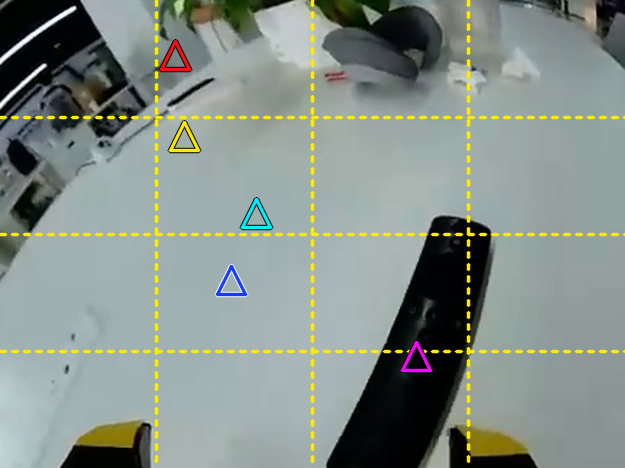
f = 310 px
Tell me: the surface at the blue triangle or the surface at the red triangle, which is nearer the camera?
the surface at the blue triangle
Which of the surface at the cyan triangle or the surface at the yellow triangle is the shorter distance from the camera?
the surface at the cyan triangle
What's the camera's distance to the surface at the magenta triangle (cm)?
12.5 cm
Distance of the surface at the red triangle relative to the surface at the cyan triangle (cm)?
244.1 cm
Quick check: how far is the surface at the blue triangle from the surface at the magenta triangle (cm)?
13.0 cm
